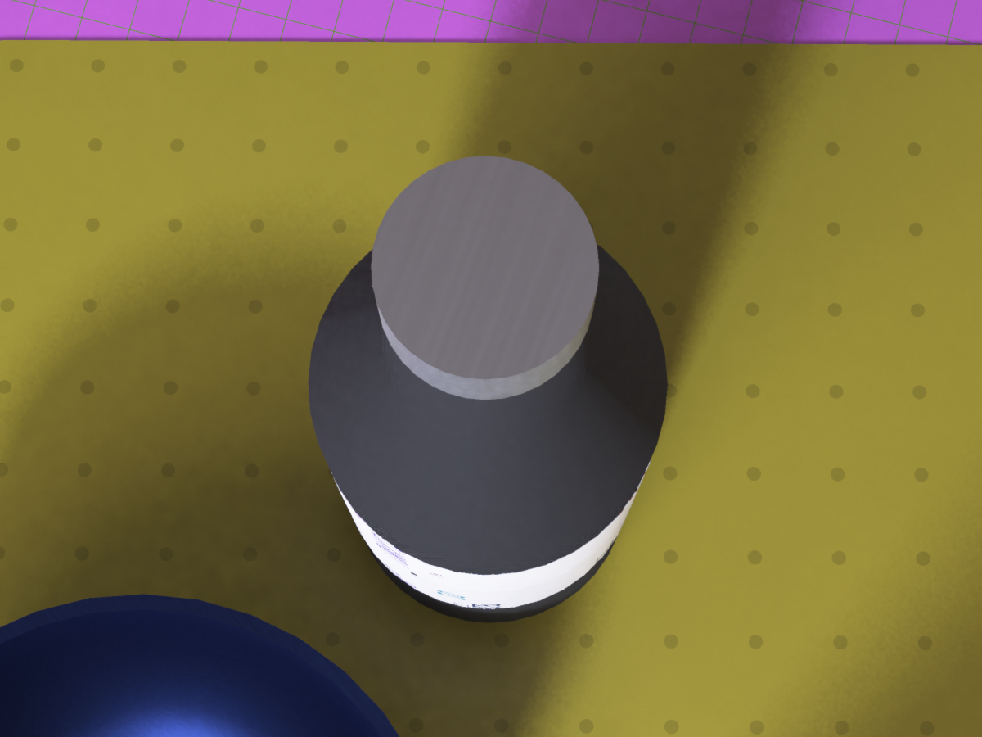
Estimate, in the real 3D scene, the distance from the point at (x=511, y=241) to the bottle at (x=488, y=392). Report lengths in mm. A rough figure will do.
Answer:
22
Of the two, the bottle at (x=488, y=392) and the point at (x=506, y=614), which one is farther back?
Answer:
point at (x=506, y=614)
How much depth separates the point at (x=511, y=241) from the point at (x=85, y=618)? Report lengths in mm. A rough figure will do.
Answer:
173
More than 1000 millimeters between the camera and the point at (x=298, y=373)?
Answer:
Nope
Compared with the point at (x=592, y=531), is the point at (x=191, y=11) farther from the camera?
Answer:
Yep
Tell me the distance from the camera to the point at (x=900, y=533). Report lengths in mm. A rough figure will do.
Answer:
567
